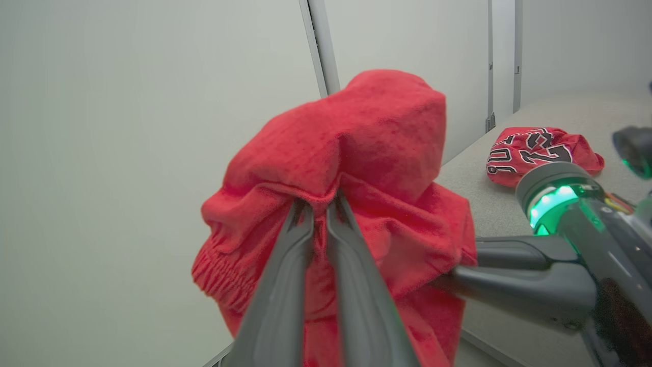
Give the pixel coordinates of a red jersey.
[540, 150]
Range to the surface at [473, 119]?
About 1317 mm from the camera.
